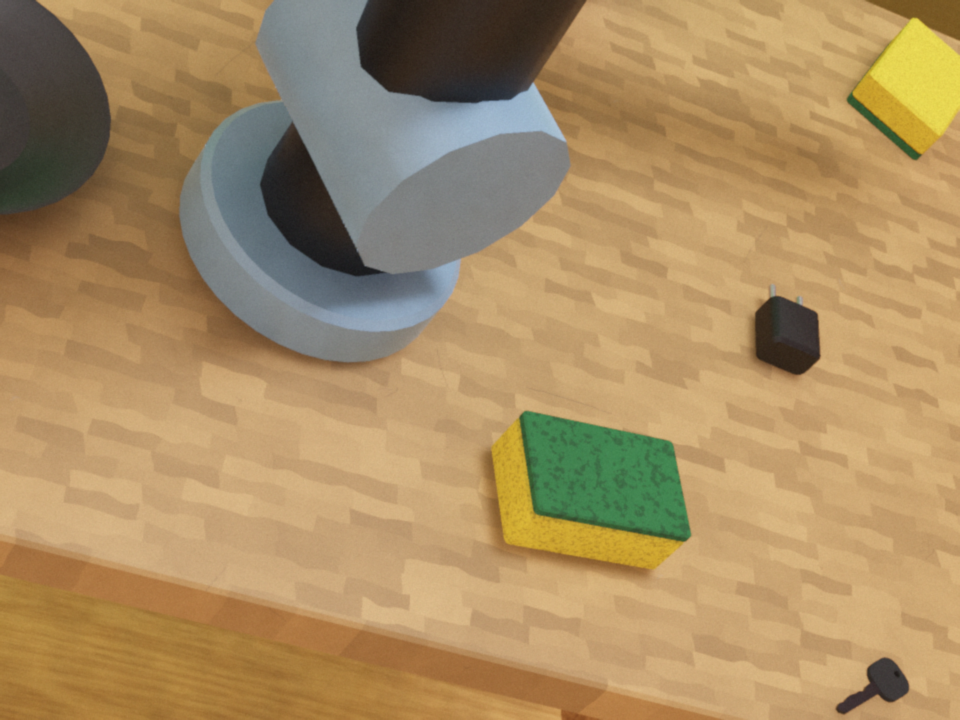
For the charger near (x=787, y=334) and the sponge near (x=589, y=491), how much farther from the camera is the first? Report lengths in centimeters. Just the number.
16.2
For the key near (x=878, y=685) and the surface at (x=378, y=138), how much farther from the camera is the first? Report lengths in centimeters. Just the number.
15.9
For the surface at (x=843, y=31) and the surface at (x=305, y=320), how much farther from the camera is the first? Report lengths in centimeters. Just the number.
43.6
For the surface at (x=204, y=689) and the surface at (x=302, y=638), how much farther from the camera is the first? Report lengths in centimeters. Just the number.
104.0
